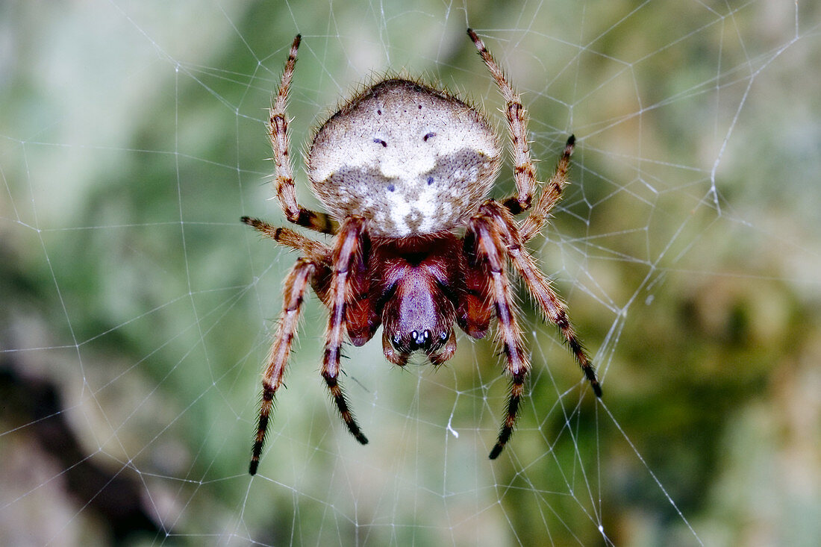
Q1. Estimate depth: the spider at (412, 233). [centimetres] Leave out the unit.
A1. 3.6

Q2. From the camera, how far is pixel (348, 172) (centimetres)? Leave out the unit.
A2. 3.4

Q3. Work out how far the spider at (412, 233) is from pixel (727, 40). [centimetres] Leave out the unit.
A3. 2.7

Q4. dist pixel (718, 464) to pixel (771, 25) (centimetres)? Leave out the unit.
A4. 2.8

Q5. Give me the range from the camera to pixel (771, 25). [centimetres] Leave out the unit.
A5. 4.7

